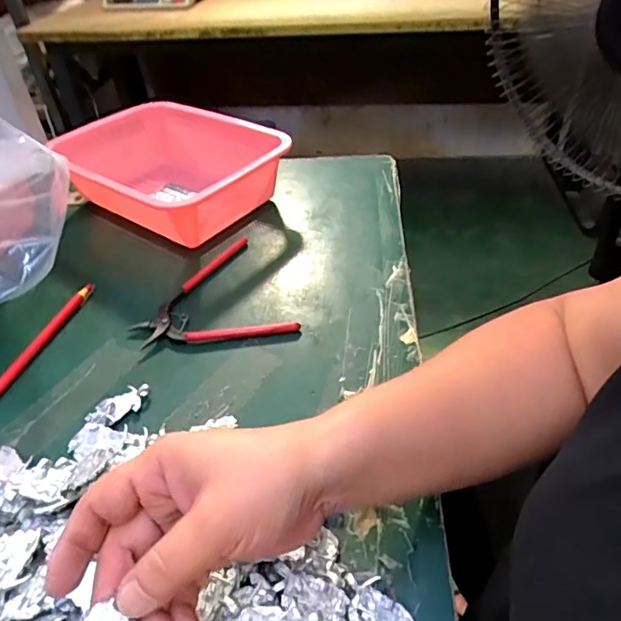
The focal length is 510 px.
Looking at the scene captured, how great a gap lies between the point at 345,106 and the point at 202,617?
6.131 feet

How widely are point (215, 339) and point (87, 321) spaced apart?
0.14 m

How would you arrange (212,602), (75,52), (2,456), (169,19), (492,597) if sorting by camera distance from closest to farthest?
(212,602)
(492,597)
(2,456)
(169,19)
(75,52)

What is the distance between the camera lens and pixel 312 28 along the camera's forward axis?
126.0 cm

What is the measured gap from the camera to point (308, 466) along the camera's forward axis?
0.753 feet

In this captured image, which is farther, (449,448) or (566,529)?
(449,448)

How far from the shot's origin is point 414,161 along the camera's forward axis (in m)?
2.32

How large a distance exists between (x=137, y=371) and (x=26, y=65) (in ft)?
4.85

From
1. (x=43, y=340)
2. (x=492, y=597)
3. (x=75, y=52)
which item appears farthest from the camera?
(x=75, y=52)

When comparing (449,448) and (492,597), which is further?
(492,597)

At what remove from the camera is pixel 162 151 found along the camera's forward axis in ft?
2.31

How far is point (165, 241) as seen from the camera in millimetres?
564

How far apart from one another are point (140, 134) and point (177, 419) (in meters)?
0.47

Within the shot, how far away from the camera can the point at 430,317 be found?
1483 millimetres

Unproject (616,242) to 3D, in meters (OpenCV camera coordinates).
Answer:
(0.431, -0.096, 0.720)

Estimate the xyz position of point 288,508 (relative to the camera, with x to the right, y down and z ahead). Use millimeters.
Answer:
(-9, 86, 222)

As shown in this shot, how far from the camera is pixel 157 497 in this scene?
228 mm

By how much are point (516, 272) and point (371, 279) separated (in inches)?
52.61

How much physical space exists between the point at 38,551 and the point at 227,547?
13.8 cm

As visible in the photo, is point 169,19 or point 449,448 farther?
point 169,19

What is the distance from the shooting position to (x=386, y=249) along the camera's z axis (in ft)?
1.78

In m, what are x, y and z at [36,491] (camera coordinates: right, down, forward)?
(-0.160, 0.106, 0.299)

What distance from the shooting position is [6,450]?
0.38 m
